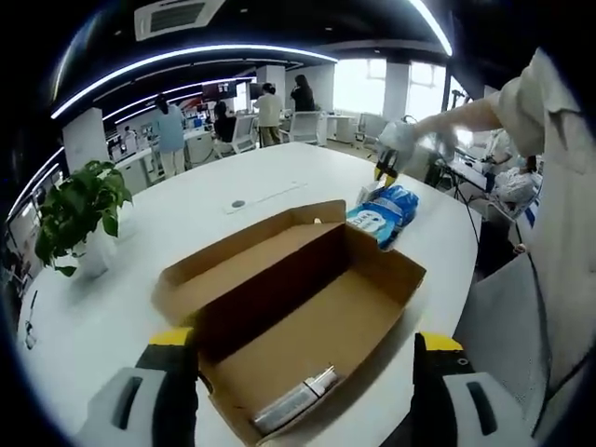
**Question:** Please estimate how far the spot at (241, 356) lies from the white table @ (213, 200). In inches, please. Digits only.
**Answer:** 19.3

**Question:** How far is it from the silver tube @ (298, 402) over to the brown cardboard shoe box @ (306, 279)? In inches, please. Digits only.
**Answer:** 7.3

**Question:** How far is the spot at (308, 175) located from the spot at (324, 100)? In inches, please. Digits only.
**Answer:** 206.8

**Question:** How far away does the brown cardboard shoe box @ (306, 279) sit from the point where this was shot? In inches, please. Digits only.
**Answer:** 12.0

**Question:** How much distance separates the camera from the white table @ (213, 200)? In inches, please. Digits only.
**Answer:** 22.1

